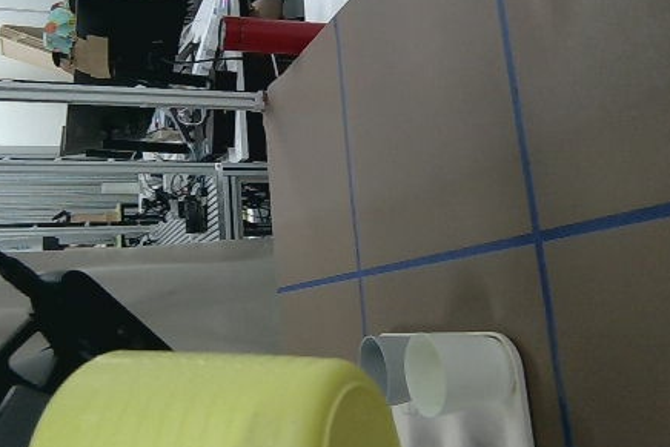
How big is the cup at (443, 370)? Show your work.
Real span ≈ 10.1 cm
Edge pixels: (406, 379), (509, 357)
Span in the image = sqrt((509 - 406)^2 + (379 - 357)^2) = 105 px
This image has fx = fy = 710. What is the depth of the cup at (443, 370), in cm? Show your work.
Depth = focal length * real span / span in the image = 710 * 10.1 / 105 = 68.3 cm
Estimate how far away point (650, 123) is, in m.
0.525
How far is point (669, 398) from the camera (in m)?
0.506
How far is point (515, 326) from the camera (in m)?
0.674
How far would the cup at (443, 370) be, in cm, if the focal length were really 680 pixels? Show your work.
Depth = focal length * real span / span in the image = 680 * 10.1 / 105 = 65.4 cm
